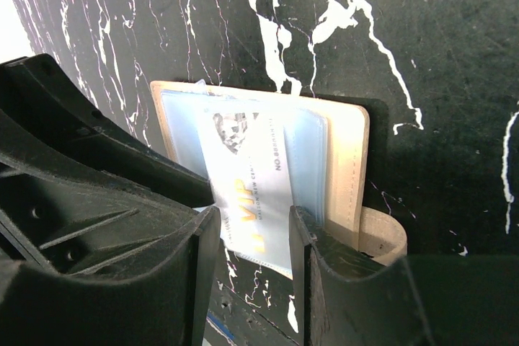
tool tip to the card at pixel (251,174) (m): 0.020
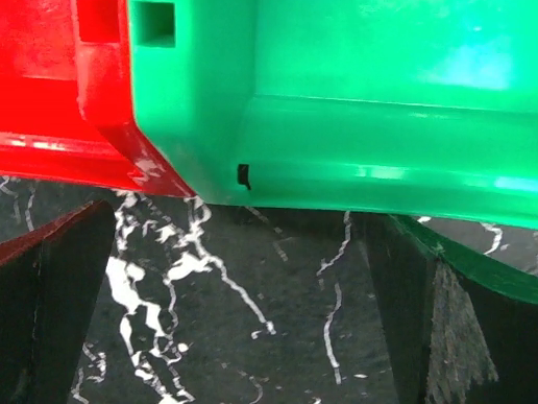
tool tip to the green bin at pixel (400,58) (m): 0.072
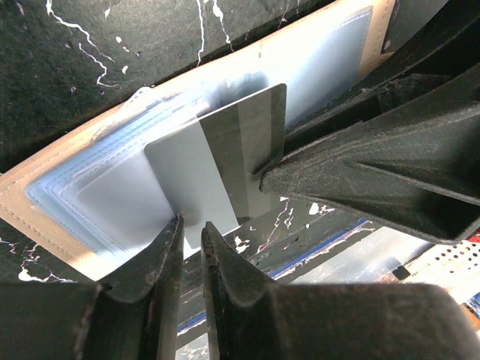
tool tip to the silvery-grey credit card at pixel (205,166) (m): 0.031
